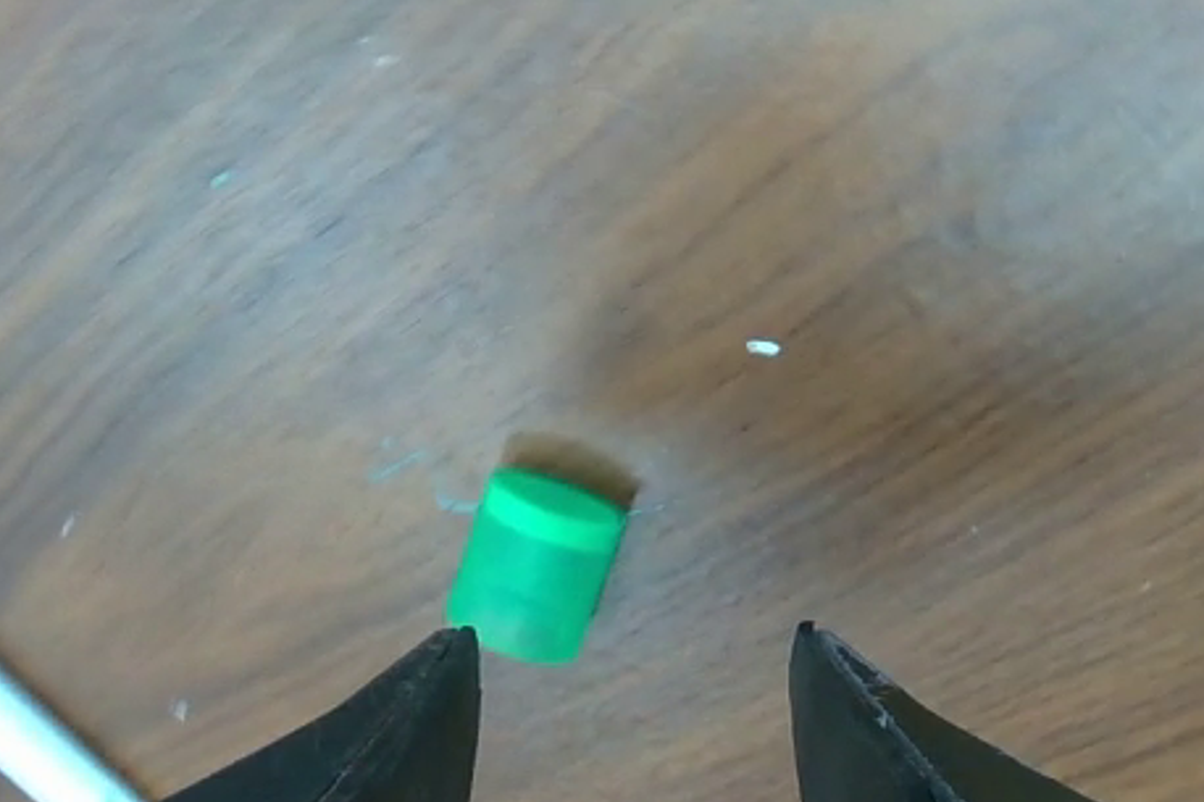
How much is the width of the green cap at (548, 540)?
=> 2.6 centimetres
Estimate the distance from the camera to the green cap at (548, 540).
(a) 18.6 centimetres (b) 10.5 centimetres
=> a
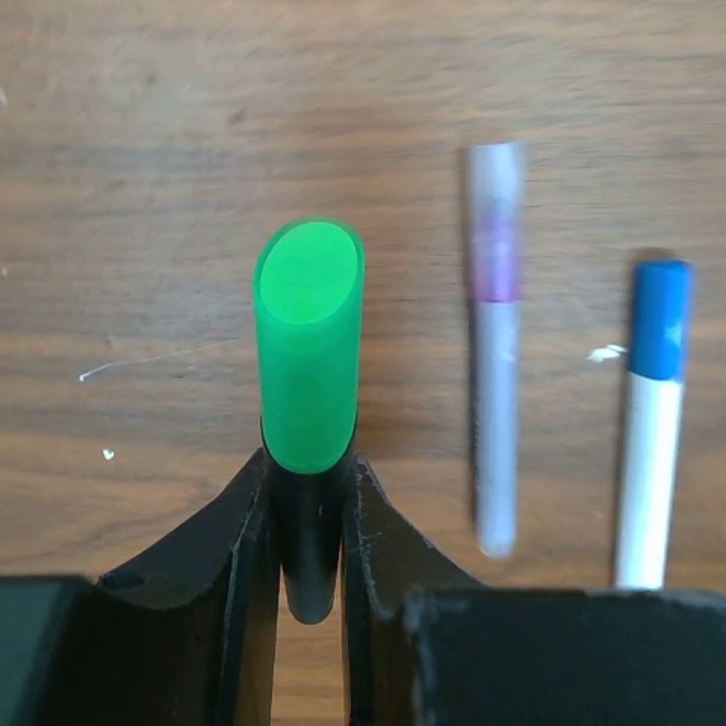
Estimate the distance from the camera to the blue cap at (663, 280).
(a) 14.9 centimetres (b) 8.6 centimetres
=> a
